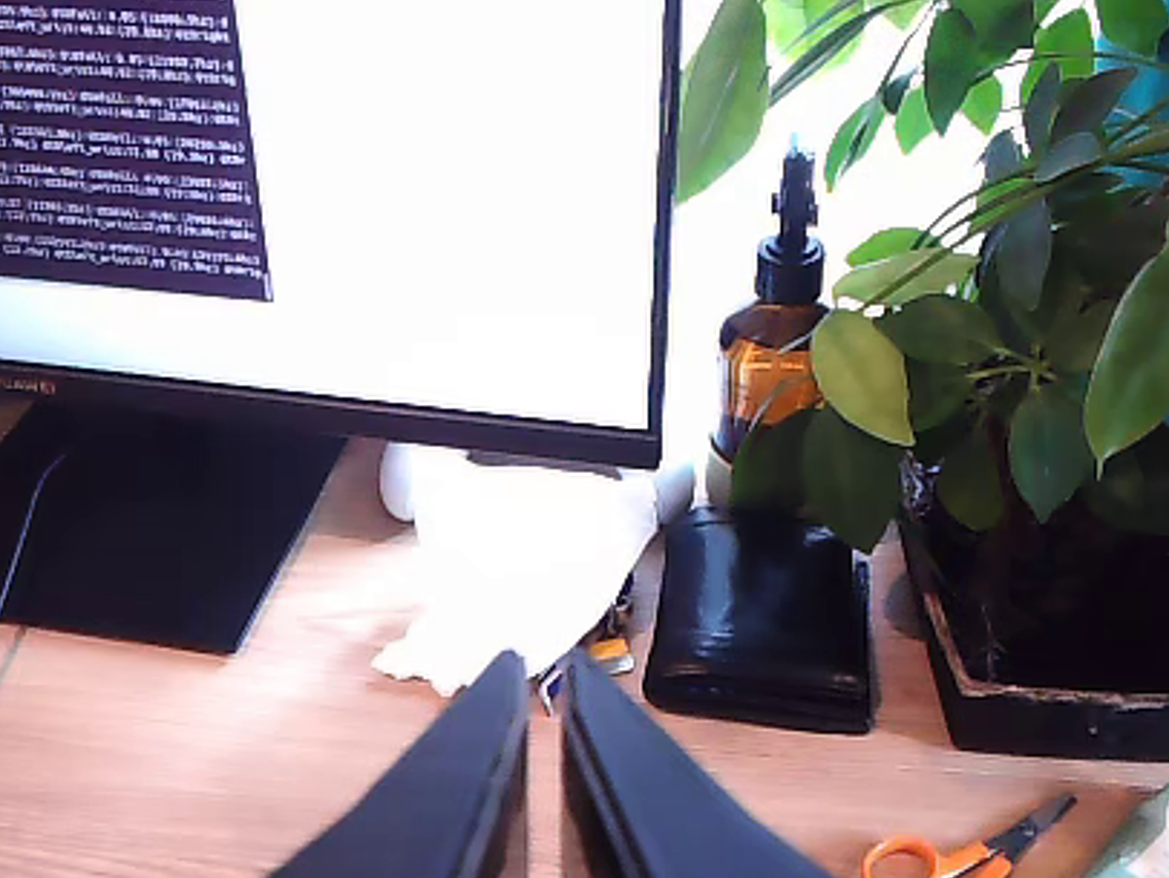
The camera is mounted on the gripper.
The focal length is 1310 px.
the black pouch width across: 9cm
range the potted plant @ (1127,387) to the black pouch @ (764,603): 31cm
depth reading for the black pouch: 57cm
